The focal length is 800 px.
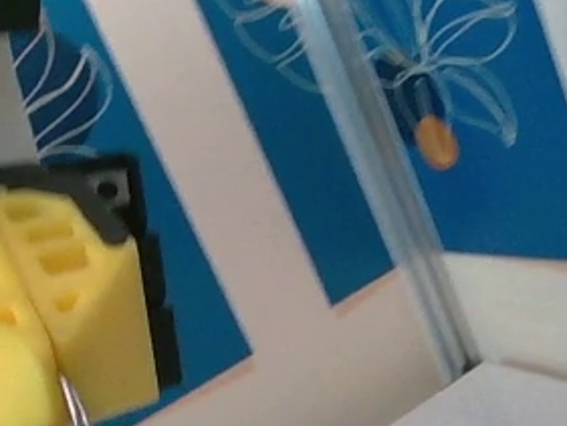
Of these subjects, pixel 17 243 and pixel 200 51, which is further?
pixel 200 51

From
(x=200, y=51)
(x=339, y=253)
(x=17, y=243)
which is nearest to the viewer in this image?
(x=17, y=243)

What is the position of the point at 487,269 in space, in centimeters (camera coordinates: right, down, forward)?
(21.9, 6.3, 88.9)

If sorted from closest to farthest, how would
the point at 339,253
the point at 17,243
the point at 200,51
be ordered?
the point at 17,243
the point at 200,51
the point at 339,253

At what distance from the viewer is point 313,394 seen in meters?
0.911

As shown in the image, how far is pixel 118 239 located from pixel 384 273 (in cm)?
81.6

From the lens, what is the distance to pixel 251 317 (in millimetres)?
877

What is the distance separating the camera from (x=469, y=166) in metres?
0.840

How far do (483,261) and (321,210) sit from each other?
18.4cm

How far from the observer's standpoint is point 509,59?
731 millimetres

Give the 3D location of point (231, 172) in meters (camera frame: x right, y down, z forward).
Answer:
(-0.058, -0.043, 0.869)

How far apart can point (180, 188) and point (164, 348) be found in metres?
0.641

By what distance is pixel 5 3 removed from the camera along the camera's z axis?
7.37 inches

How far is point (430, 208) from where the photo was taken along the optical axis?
3.045ft

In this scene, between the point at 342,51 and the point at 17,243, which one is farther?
the point at 342,51

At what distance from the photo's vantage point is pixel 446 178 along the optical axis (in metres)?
0.879

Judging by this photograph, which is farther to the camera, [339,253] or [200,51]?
[339,253]

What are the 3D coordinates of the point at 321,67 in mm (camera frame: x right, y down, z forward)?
(40, -159, 908)

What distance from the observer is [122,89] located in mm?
818

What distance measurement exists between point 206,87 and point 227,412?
0.354 m

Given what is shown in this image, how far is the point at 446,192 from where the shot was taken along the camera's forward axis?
35.03 inches

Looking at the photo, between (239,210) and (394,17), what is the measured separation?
0.253 metres

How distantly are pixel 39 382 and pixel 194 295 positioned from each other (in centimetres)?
73.0
